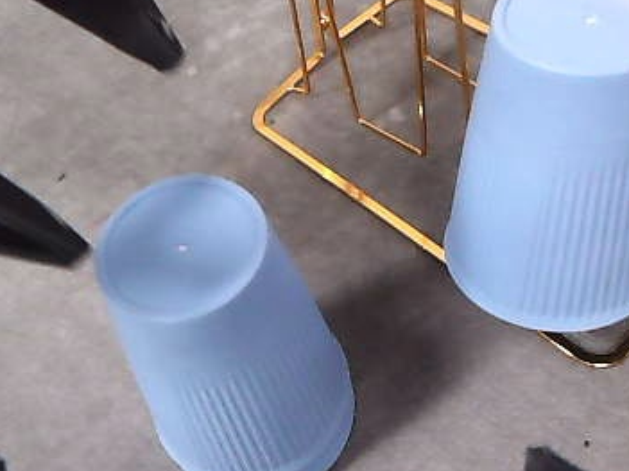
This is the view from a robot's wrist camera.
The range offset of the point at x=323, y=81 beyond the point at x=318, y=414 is 156 millimetres.
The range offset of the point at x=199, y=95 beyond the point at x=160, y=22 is 223 millimetres.
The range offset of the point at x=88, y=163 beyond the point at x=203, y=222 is 210 millimetres.
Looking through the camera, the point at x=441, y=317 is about 359 millimetres away.
